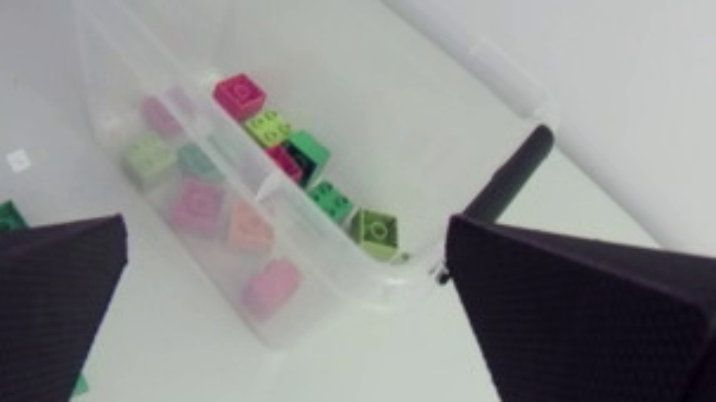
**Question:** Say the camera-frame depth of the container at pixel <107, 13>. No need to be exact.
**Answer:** 23 cm

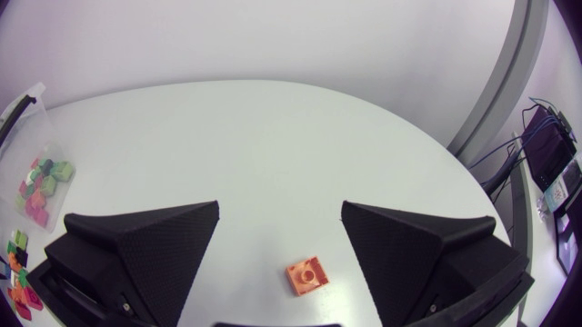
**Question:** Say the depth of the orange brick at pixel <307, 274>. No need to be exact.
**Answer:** 18 cm

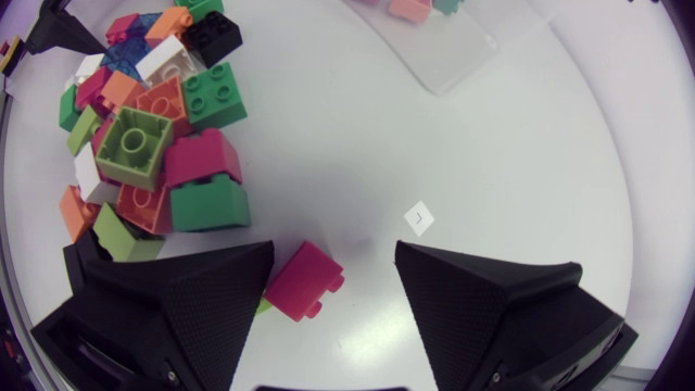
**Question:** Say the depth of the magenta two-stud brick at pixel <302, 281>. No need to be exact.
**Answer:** 11 cm

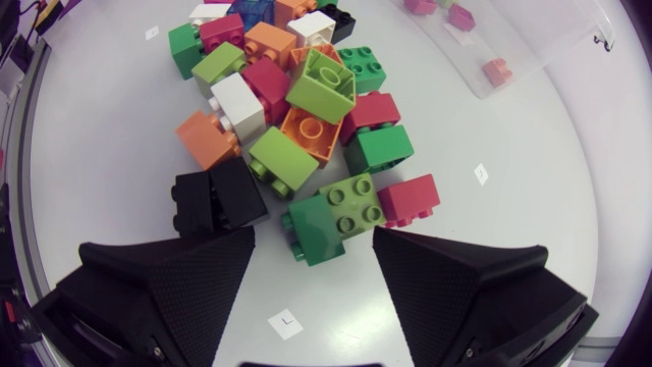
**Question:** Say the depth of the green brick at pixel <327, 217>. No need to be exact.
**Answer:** 11 cm

